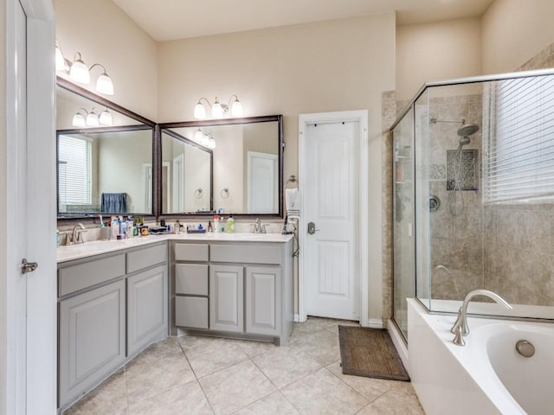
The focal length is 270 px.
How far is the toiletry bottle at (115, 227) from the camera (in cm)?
229.7
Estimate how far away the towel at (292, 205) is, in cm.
262.3
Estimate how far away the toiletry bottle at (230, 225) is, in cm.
278.7
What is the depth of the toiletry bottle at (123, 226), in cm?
235.2
